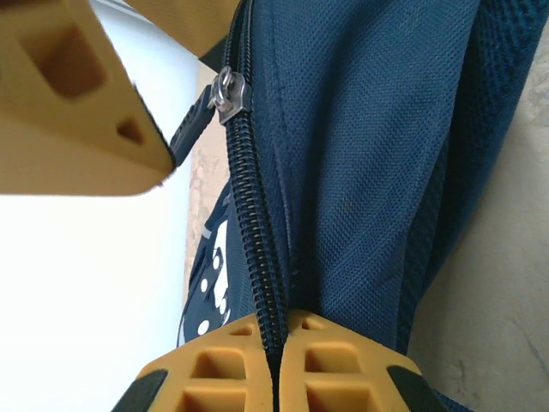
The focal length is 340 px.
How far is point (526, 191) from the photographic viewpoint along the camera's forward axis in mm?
175

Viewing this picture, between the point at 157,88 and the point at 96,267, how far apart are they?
424 millimetres

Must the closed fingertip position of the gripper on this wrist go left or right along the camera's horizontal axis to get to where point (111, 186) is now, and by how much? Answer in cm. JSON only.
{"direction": "left", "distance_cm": 3.3}

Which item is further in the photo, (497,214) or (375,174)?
(497,214)

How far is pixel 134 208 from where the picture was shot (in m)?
0.674

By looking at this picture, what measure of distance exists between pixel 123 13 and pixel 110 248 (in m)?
0.554

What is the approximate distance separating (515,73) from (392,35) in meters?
0.061

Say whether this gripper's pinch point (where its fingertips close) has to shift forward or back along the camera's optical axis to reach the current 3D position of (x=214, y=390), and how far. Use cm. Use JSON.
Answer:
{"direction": "back", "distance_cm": 3.6}

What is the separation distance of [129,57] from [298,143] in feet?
2.667

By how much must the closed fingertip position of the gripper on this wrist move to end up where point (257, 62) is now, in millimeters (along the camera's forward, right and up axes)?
(1, -5, 74)

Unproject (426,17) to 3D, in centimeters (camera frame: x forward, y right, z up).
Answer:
(9.8, 4.6, 5.5)

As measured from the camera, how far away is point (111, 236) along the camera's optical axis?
63.7cm

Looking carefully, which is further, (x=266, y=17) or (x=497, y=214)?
(x=497, y=214)

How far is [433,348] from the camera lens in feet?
0.671

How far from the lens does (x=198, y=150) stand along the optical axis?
26.67 inches

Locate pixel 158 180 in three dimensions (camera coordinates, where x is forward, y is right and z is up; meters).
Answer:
(0.069, -0.023, 0.005)

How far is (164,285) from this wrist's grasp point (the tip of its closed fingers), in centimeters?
62.3

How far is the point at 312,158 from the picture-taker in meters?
0.094

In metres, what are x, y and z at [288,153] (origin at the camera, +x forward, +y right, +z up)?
(0.090, 0.005, 0.014)

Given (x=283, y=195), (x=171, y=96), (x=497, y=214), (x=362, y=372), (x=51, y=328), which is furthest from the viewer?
(x=171, y=96)

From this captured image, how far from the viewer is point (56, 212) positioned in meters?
0.597

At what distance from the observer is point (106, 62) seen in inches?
2.16

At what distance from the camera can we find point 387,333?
9.3 cm

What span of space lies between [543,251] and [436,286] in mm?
62

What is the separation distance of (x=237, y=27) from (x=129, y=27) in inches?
32.78

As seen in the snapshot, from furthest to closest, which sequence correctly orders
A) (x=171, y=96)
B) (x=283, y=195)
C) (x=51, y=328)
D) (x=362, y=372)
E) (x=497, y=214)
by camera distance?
(x=171, y=96)
(x=51, y=328)
(x=497, y=214)
(x=283, y=195)
(x=362, y=372)

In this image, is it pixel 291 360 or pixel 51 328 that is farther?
pixel 51 328
